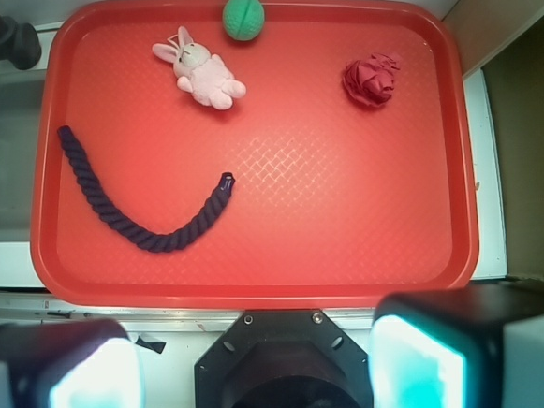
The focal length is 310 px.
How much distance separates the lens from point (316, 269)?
0.957ft

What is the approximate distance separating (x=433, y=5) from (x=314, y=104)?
0.179m

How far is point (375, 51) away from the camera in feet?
1.078

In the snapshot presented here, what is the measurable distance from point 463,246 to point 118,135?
356mm

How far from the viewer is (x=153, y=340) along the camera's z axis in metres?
0.272

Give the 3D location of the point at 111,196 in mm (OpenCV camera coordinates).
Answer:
(-152, -7, 285)

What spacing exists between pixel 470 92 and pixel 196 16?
31.6 centimetres

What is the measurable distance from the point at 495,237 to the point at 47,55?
0.522 meters

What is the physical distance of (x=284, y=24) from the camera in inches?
12.82

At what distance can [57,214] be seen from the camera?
0.910ft

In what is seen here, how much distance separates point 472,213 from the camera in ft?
1.006

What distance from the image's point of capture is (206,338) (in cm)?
27.4

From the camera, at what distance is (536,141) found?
11.75 inches

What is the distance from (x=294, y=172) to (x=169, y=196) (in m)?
0.121

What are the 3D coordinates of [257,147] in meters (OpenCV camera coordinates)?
(-0.014, -0.055, 0.302)

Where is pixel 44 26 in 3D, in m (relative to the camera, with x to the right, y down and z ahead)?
(-0.248, -0.195, 0.307)

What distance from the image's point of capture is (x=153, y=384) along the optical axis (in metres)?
0.269

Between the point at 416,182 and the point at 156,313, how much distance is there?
28.1 centimetres
